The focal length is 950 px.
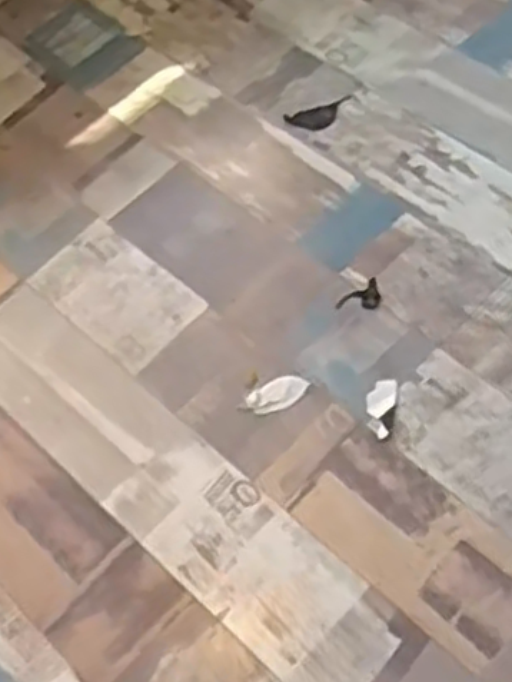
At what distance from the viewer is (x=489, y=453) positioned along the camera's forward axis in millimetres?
1265

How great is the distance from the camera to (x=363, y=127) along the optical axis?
156.5 cm

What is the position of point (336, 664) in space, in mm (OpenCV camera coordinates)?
(100, 399, 1177)

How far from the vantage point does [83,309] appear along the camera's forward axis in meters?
1.47

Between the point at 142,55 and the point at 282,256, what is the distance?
52.0cm

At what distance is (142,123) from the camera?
5.421 feet

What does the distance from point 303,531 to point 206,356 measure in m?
0.30

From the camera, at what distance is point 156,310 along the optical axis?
1.46 meters

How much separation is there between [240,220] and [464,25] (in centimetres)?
53.6

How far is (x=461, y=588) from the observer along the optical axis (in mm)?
1194

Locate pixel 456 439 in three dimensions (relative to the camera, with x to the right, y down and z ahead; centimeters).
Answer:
(27.5, 13.5, 128.6)

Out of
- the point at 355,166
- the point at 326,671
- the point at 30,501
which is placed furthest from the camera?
the point at 355,166

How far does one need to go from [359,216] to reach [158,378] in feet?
1.31

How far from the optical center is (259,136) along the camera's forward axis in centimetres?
158.8

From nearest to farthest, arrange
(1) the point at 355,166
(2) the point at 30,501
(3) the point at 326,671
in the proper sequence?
1. (3) the point at 326,671
2. (2) the point at 30,501
3. (1) the point at 355,166

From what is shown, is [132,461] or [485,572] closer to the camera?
[485,572]

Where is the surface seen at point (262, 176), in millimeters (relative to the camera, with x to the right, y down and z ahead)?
(11, -268, 1550)

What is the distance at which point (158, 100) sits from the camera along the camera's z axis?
65.87 inches

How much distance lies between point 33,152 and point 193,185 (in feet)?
0.95

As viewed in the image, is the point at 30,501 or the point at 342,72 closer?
the point at 30,501

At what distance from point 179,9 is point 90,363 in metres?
0.72

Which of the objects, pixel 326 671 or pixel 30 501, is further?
pixel 30 501

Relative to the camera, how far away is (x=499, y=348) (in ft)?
4.40
